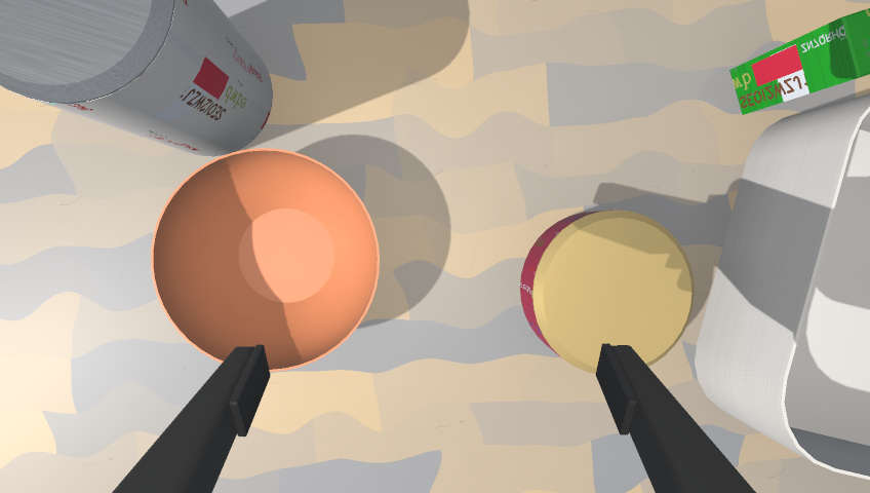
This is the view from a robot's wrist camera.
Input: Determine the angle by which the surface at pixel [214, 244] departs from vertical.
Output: 47°.
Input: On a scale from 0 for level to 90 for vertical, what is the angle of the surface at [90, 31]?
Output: 0°.
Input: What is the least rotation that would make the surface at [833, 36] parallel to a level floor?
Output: 90°.
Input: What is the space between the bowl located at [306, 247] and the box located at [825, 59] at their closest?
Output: 0.218 metres.
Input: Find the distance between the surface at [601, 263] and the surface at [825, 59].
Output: 0.134 metres.
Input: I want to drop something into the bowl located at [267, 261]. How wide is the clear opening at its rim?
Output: 0.101 metres.
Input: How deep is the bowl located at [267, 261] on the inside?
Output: 0.040 metres.
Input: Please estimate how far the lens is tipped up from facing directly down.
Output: 5°.
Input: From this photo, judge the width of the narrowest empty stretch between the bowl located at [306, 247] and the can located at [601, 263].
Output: 0.078 metres.
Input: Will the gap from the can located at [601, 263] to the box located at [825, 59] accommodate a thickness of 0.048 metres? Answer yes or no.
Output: Yes.
